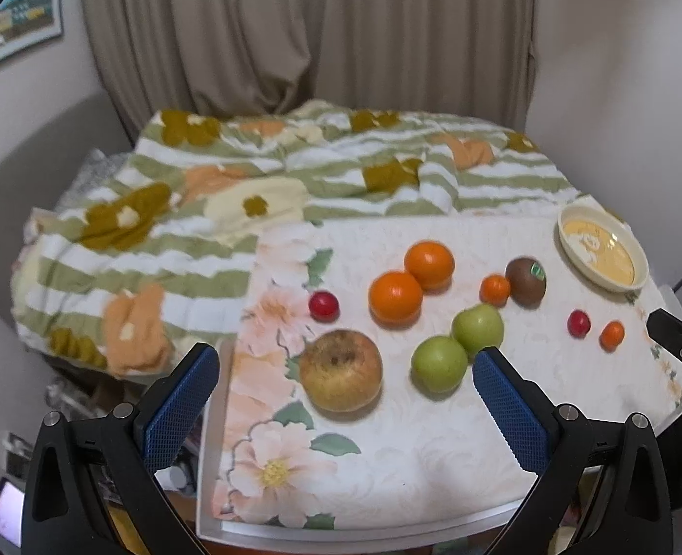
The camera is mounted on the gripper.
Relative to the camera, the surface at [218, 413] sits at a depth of 10 in.
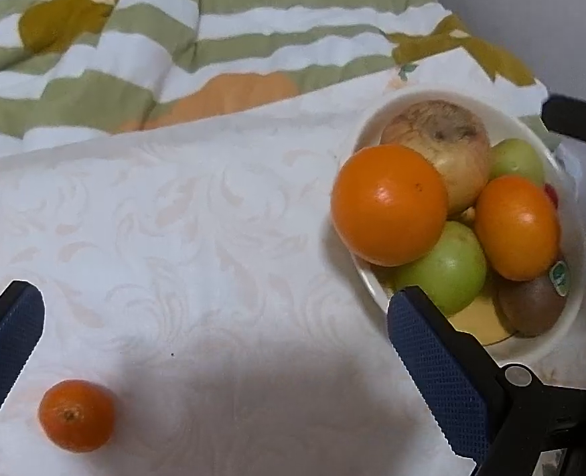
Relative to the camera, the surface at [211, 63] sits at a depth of 21 in.
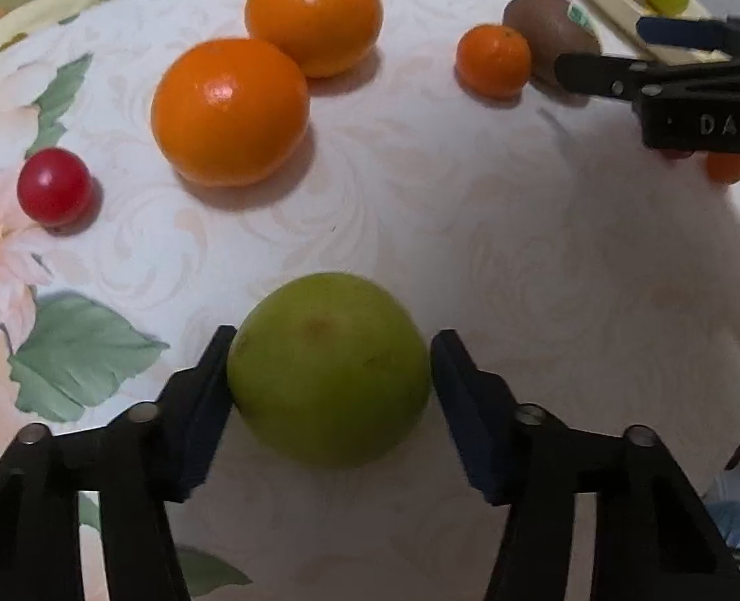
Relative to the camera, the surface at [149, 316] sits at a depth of 5 in.
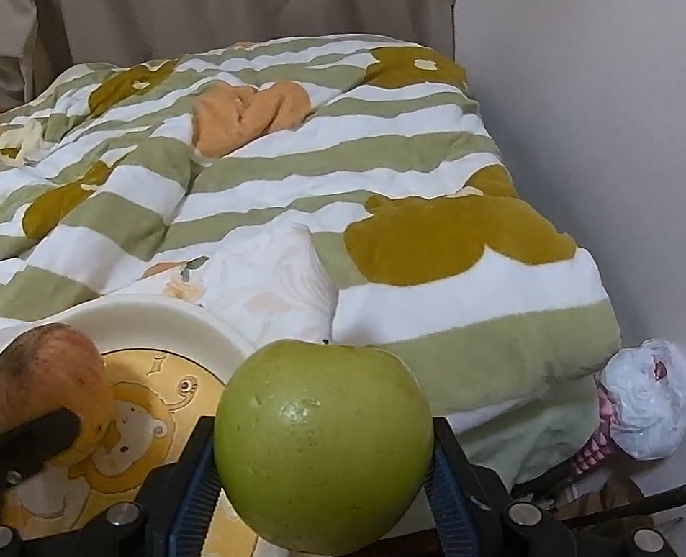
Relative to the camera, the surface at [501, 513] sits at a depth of 3 in.
